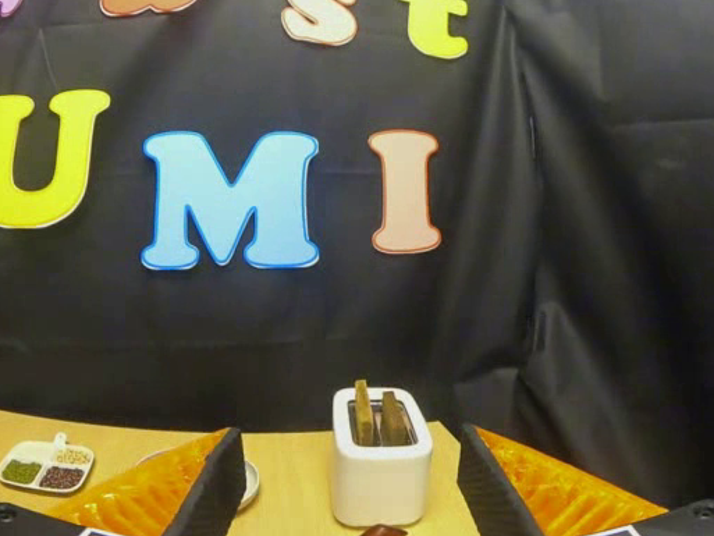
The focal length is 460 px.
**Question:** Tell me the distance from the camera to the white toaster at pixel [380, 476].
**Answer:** 509mm

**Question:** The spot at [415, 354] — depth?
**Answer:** 1112mm

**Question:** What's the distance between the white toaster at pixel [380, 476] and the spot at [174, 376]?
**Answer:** 578mm

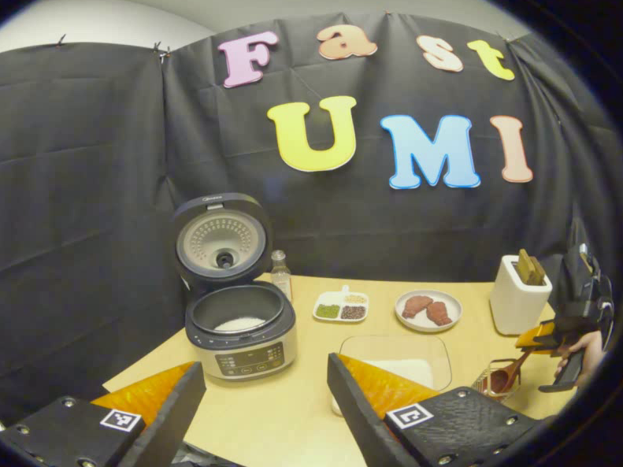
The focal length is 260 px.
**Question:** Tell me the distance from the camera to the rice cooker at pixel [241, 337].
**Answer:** 391mm

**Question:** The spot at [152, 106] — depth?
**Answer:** 896mm

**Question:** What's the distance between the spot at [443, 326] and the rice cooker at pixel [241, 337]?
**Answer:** 504mm

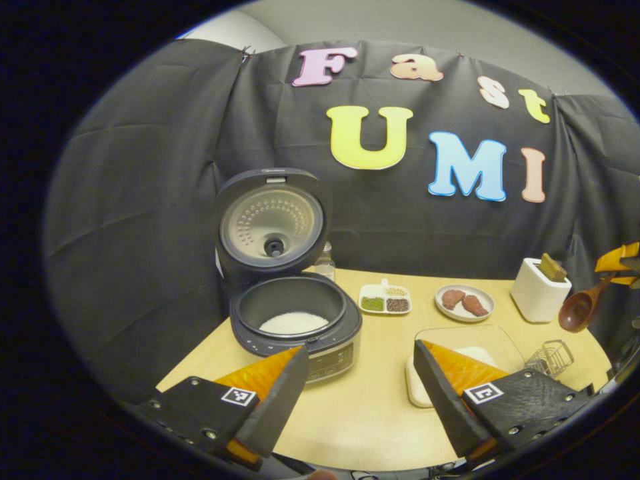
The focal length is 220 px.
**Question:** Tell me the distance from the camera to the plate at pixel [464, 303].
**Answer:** 517mm

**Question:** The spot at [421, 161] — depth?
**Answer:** 736mm

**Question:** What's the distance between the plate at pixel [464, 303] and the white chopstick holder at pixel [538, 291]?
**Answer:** 249mm

